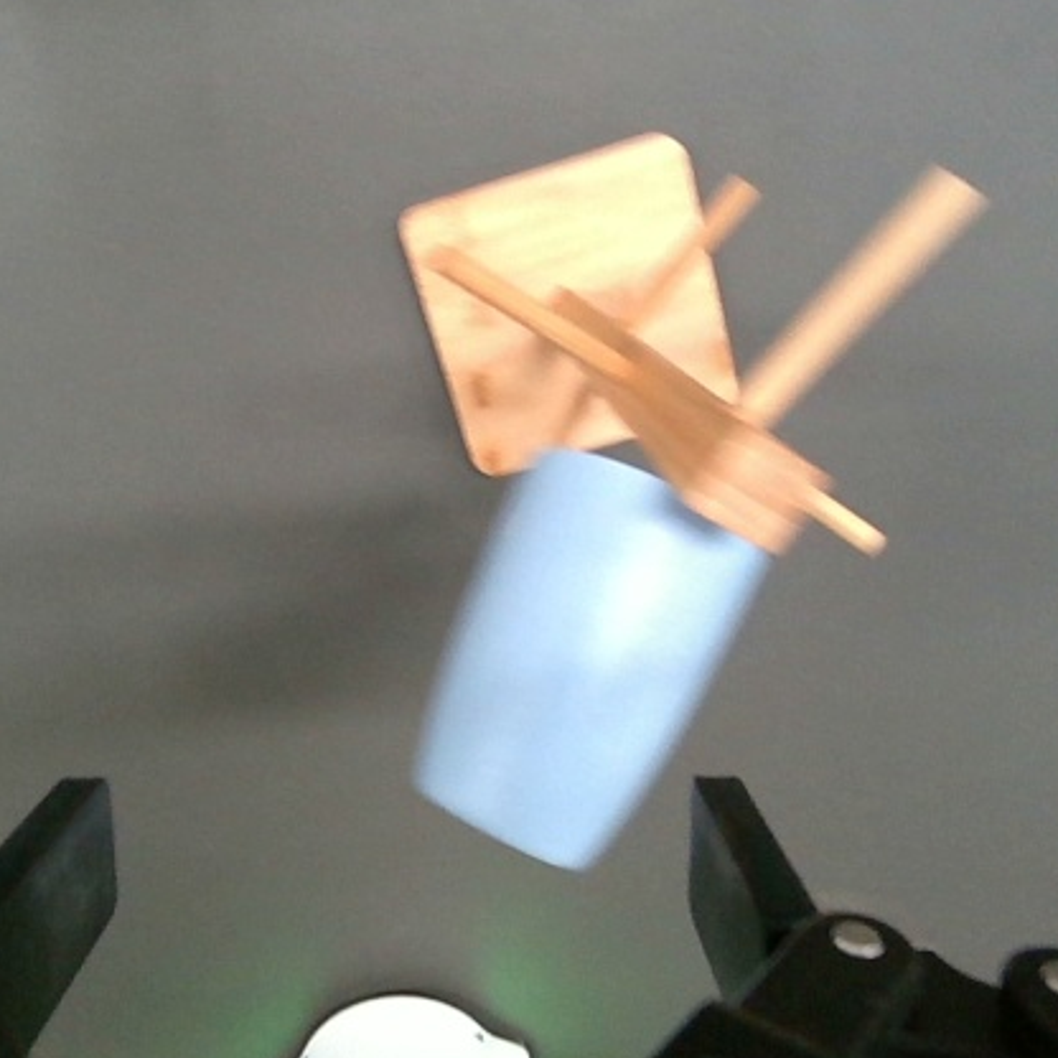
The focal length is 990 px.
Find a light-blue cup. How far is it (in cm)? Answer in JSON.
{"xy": [606, 601], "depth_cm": 26.9}
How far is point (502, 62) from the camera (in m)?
0.534
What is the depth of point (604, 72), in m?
0.537
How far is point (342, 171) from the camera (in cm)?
54.5
